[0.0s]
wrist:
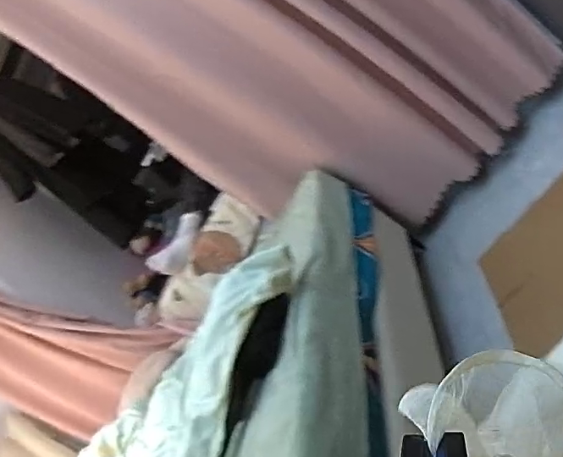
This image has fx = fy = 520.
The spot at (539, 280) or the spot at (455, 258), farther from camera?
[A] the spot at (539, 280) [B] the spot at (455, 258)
B

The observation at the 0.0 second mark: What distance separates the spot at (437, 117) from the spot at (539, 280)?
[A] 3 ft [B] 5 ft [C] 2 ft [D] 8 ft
C

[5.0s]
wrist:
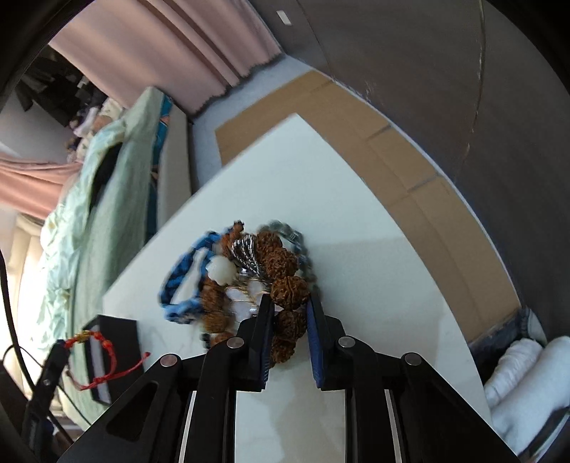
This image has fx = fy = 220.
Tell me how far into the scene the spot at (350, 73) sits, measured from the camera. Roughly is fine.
2 ft.

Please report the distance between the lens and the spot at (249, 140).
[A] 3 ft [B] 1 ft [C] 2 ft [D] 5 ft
A

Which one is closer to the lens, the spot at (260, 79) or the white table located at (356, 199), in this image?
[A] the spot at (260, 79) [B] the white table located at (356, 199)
B

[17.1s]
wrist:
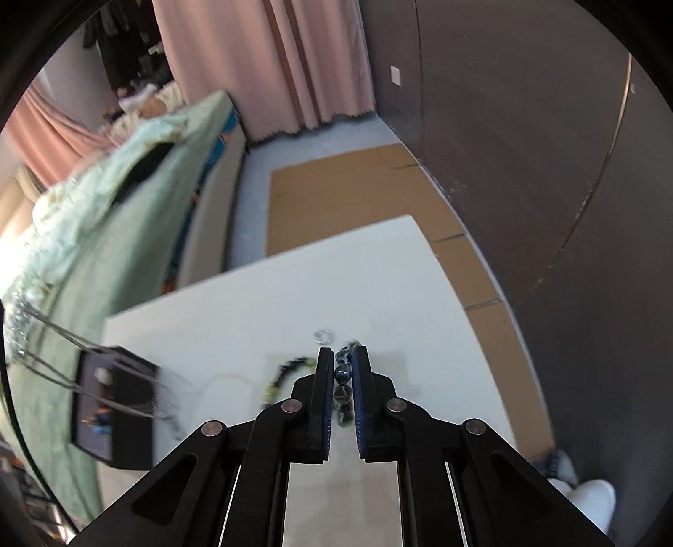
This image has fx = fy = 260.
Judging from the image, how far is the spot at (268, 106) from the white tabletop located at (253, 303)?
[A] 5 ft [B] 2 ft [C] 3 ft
A

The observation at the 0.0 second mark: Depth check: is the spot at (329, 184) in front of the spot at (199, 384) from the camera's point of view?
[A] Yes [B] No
B

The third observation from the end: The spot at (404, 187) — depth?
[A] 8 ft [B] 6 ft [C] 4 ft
B

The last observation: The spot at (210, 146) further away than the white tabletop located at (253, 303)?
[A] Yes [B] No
A

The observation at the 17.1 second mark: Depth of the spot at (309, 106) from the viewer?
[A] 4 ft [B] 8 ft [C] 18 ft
A

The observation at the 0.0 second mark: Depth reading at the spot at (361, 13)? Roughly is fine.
5 ft.

